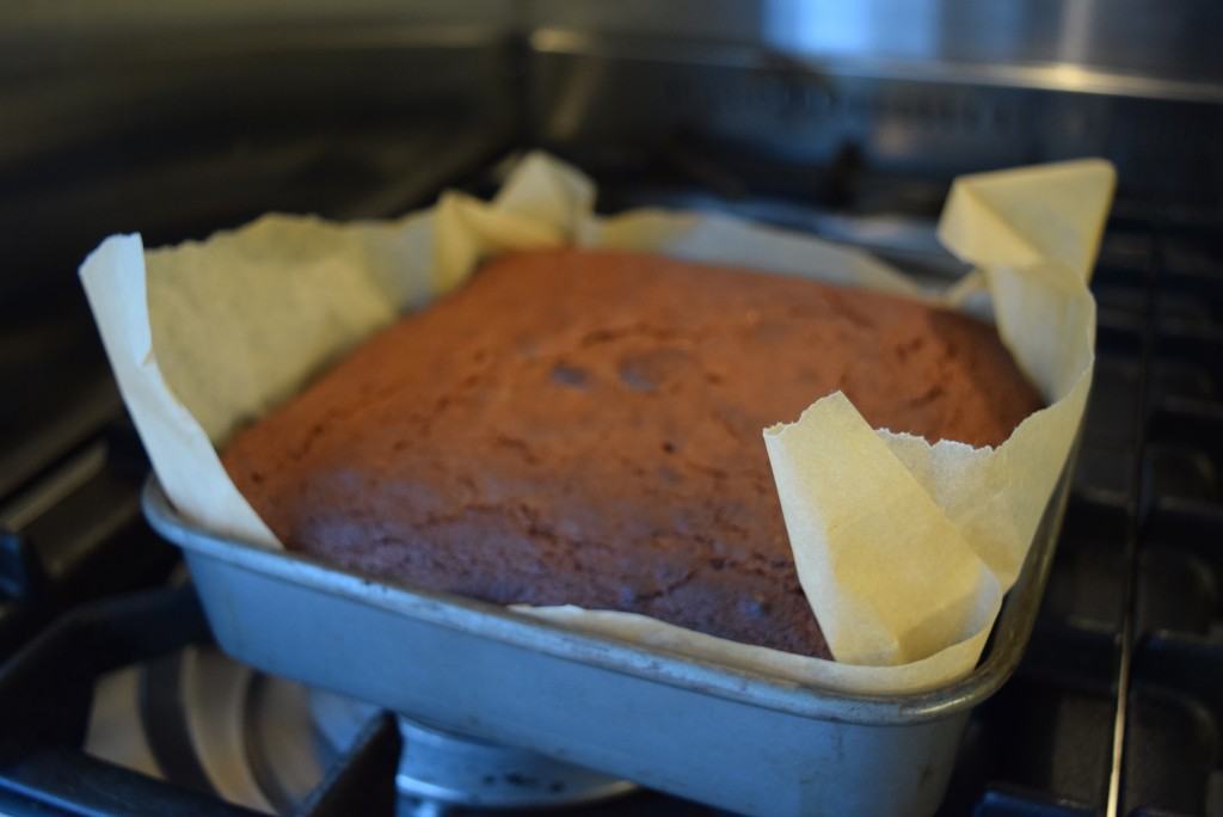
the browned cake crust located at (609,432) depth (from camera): 47.9 centimetres.
